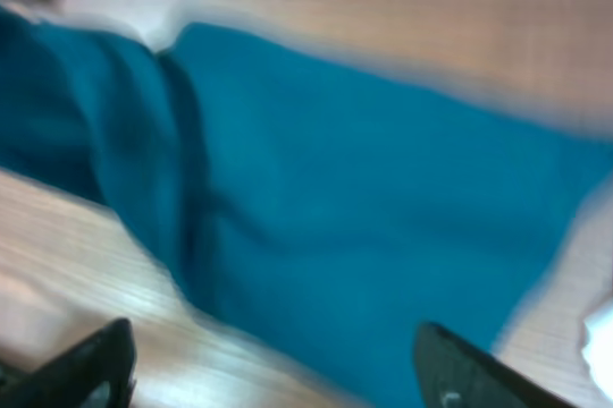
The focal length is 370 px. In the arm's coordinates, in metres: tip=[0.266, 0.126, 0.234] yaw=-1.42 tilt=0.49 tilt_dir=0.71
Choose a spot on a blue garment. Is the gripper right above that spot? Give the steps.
Blue garment: at (349, 205)
Where the gripper would land: (356, 236)
Offset right in the picture ≈ -0.007 m
Offset up in the picture ≈ 0.028 m
Picture right, in the arm's axes = (cos(yaw), sin(yaw)) = (cos(-1.42), sin(-1.42)) = (0.150, -0.989)
Picture up, in the arm's axes = (-sin(yaw), cos(yaw)) = (0.989, 0.150)
Move = offset right × picture right + offset up × picture up = -0.007 × (0.150, -0.989) + 0.028 × (0.989, 0.150) = (0.027, 0.011) m
Goal = tip + move = (0.266, 0.126) + (0.027, 0.011) = (0.293, 0.137) m
Distance to move = √(0.027² + 0.011²) = 0.029 m
Lined up (within 0.02 m)? 0.029 ≥ 0.02, so no
